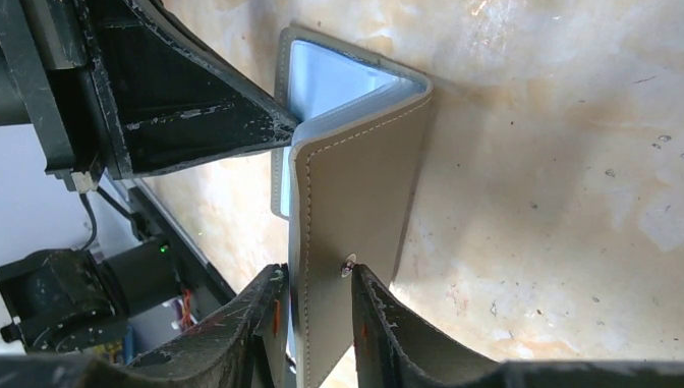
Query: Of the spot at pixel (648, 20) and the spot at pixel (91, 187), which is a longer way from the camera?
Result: the spot at pixel (91, 187)
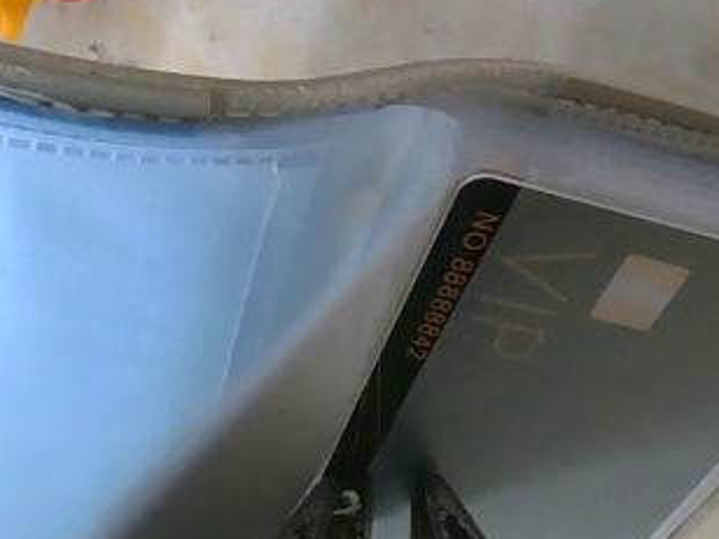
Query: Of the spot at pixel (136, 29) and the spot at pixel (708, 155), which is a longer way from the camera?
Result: the spot at pixel (136, 29)
